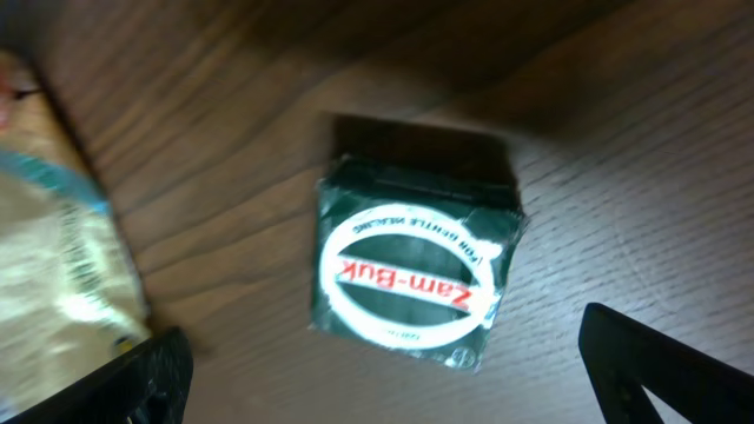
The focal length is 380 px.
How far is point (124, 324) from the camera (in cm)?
17.9
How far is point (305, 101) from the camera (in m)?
0.133
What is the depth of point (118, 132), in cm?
15.5
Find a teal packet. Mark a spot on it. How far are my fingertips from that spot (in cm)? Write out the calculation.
Where the fingertips would meet: at (372, 350), depth ≈ 9.5 cm
Teal packet: at (420, 230), depth ≈ 11.2 cm
Forward = object depth - fingertip depth = 11.2 - 9.5 = 1.7 cm
Right of the fingertips ≈ 1.4 cm
Down from the fingertips ≈ -2.9 cm
Straight-line distance = √(forward² + right² + down²) = √(1.7² + 1.4² + (-2.9)²) = 3.6 cm
